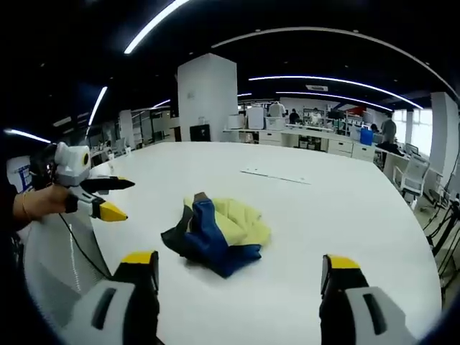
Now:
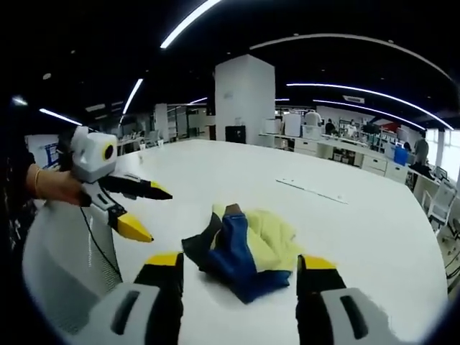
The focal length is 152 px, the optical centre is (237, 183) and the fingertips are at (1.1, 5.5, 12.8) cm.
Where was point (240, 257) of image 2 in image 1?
[211, 235]
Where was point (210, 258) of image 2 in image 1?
[187, 241]
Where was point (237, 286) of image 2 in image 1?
[213, 263]
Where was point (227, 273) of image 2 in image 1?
[202, 251]
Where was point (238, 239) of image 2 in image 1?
[208, 220]
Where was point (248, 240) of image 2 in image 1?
[216, 220]
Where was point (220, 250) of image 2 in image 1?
[193, 232]
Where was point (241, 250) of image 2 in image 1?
[211, 229]
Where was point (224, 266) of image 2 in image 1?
[199, 245]
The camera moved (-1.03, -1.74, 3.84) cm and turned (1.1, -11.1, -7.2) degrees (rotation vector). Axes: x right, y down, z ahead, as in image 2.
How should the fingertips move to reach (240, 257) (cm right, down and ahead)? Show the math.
In image 1: (211, 235)
Lens distortion: too large to triangulate
Depth ≈ 17.6 cm
Right of the camera ≈ 0.4 cm
Down from the camera ≈ 9.3 cm
Offset = (right, down, depth) - fingertips = (0.4, 9.3, 17.6) - (1.1, 5.5, 12.8) = (-0.7, 3.8, 4.8) cm
Between the fingers? no
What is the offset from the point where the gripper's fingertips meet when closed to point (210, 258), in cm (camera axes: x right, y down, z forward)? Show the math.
In image 1: (187, 241)
Lens distortion: too large to triangulate
Depth ≈ 18.3 cm
Right of the camera ≈ -3.5 cm
Down from the camera ≈ 9.9 cm
Offset = (right, down, depth) - fingertips = (-3.5, 9.9, 18.3) - (1.1, 5.5, 12.8) = (-4.6, 4.4, 5.5) cm
Between the fingers? no
